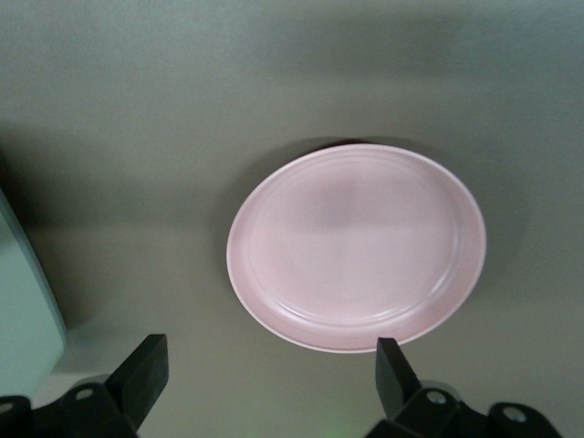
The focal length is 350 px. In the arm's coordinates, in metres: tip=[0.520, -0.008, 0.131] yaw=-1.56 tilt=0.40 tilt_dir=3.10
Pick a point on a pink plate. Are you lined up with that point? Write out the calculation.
Pink plate: pixel (358, 244)
Where the gripper would land: (284, 221)
Error right in the image ~ 0.061 m
Error up in the image ~ -0.023 m
Image right, in the arm's axes = (cos(yaw), sin(yaw)) = (cos(-1.56), sin(-1.56)) = (0.011, -1.000)
Image up, in the arm's axes = (-sin(yaw), cos(yaw)) = (1.000, 0.011)
Move = error right * image right + error up * image up = 0.061 * (0.011, -1.000) + (-0.023) * (1.000, 0.011) = (-0.022, -0.061) m
Target = tip + move = (0.520, -0.008) + (-0.022, -0.061) = (0.498, -0.069) m
Length of the move = sqrt((-0.022)**2 + (-0.061)**2) = 0.065 m
Lined up (within 0.02 m)? 0.065 >= 0.02, so no
